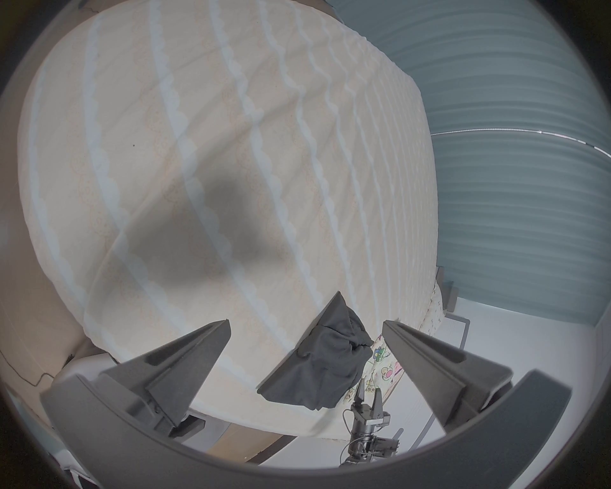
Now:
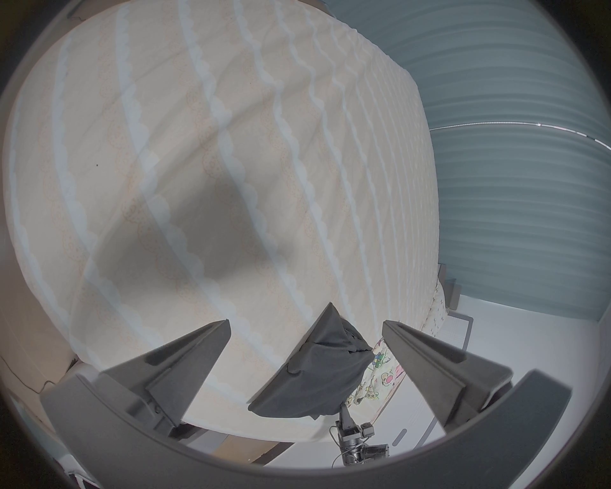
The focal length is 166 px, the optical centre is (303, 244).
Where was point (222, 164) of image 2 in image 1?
[253, 156]
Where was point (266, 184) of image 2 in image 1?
[288, 178]
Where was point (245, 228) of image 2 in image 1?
[270, 215]
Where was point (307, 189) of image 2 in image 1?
[322, 184]
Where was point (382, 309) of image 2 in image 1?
[383, 304]
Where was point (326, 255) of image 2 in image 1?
[337, 246]
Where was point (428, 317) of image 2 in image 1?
[426, 317]
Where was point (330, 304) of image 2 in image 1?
[338, 292]
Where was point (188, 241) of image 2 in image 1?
[219, 223]
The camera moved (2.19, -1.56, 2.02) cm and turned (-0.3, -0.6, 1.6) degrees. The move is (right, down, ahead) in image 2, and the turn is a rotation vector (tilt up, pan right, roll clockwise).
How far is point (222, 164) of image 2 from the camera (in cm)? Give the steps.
In image 1: (253, 156)
Lens distortion: too large to triangulate
Depth ~ 13.6 cm
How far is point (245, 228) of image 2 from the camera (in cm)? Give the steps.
In image 1: (270, 215)
Lens distortion: small
With the camera's turn undone = (270, 215) rotated by (0.3, 0.6, -1.6) degrees = (271, 215)
Disparity in x = 271 - 245 = 26 px
Pixels from centre = 271 - 303 = -32 px
Depth = (focal length * move right - pixels from centre * move ahead) / disparity = (166 * 2.19 - (-32) * 2.02) / 26 = (363.54 - (-64.64)) / 26 = 428.18 / 26 = 16.5 cm
